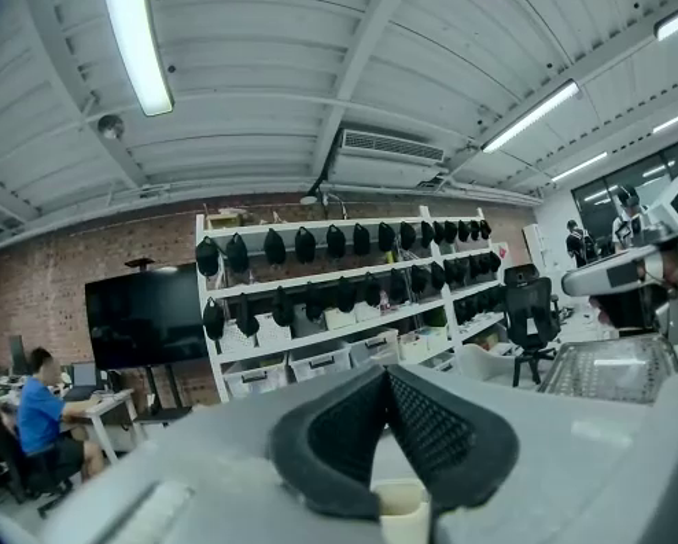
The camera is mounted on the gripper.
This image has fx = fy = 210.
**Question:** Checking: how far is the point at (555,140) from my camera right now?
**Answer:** 165.3 cm

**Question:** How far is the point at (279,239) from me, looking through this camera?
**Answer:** 141.6 cm

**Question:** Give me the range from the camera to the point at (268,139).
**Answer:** 184.7 cm

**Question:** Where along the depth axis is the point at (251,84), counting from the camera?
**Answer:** 120.8 cm

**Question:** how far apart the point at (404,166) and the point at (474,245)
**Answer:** 120.0 cm

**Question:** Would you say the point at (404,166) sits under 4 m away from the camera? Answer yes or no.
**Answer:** Yes

